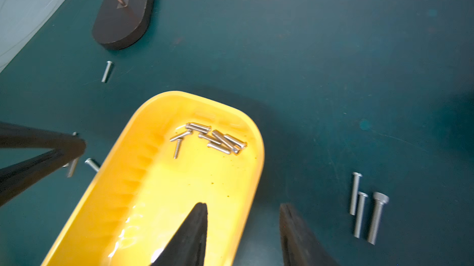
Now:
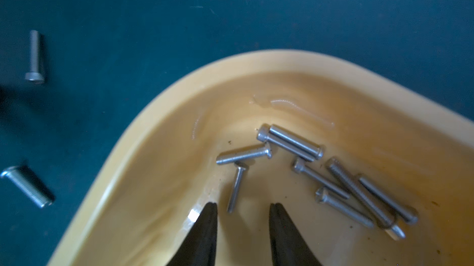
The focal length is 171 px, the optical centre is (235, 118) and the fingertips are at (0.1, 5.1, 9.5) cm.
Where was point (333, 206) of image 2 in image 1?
[214, 148]
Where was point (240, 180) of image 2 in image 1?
[179, 145]
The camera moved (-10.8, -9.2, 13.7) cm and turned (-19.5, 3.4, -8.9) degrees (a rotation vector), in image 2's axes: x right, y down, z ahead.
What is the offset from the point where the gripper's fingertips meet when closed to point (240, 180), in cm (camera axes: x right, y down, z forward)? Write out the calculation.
Match in image 1: (179, 145)
Lens distortion: small
With the camera's turn undone = (179, 145) rotated by (19.5, -3.4, 8.9) degrees = (168, 76)
Shift in y = 76 − 180 = -104 px
Pixels from centre = 76 − 118 = -42 px
Depth = (focal length × move down − pixels from centre × move ahead) ÷ shift = (171 × (-9.2) − (-42) × 13.7) ÷ (-104) = (-1573.2 − (-575.4)) ÷ (-104) = -997.8 ÷ (-104) = 9.6 cm
Right of the camera ≈ 0.3 cm
Down from the camera ≈ 3.2 cm
From the fingertips = (right, down, depth) − fingertips = (0.3, 3.2, 9.6) − (0.1, 5.1, 9.5) = (0.2, -1.9, 0.1) cm
Between the fingers? maybe
